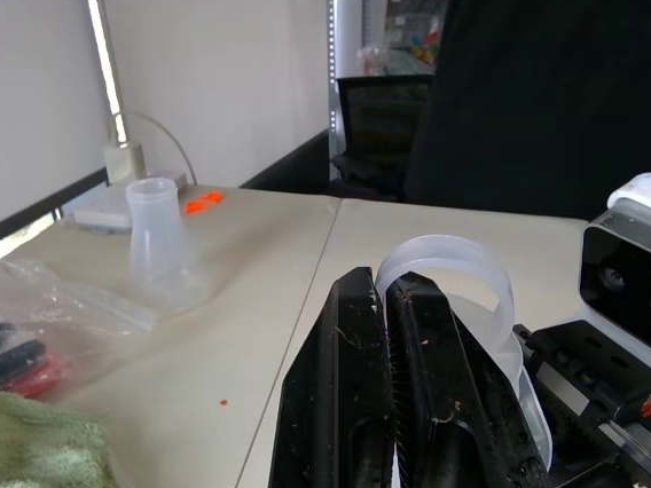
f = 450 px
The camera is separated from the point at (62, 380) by 37 centimeters.
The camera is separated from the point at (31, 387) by 35 centimeters.
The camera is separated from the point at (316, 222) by 67 centimeters.
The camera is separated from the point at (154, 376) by 39 centimeters.
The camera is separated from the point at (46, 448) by 29 centimeters.
